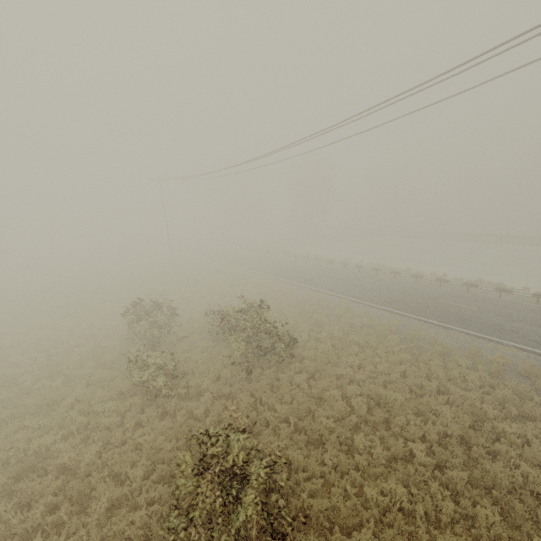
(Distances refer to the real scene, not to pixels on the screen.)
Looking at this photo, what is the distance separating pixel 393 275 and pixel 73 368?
2692 cm

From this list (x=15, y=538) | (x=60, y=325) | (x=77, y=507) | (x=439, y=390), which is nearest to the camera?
(x=15, y=538)

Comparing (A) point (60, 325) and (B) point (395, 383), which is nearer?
(B) point (395, 383)

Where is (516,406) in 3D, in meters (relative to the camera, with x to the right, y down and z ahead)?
(9.42, 5.18, 10.34)

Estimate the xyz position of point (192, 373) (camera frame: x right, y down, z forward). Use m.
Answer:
(-3.88, 5.09, 13.41)

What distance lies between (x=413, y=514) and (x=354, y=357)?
6543 mm

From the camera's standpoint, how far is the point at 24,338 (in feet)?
59.5

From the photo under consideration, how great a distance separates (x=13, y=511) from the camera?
7.39 meters

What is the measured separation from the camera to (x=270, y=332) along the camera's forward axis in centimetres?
1209

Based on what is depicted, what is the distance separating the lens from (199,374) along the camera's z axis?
43.2ft

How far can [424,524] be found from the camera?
679cm

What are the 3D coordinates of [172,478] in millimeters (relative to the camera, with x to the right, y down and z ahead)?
(-2978, 6301, 8180)

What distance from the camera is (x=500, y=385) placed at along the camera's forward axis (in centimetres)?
1107

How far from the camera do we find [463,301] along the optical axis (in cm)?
1939

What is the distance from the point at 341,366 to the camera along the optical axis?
1271 cm

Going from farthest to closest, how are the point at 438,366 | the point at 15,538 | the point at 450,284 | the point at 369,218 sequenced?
the point at 369,218
the point at 450,284
the point at 438,366
the point at 15,538

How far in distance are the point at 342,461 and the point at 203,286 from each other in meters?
22.0

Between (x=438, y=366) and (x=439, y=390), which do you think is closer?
(x=439, y=390)

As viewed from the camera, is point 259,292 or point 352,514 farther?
point 259,292

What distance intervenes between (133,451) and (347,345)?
34.1 feet

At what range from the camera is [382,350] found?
46.2 ft
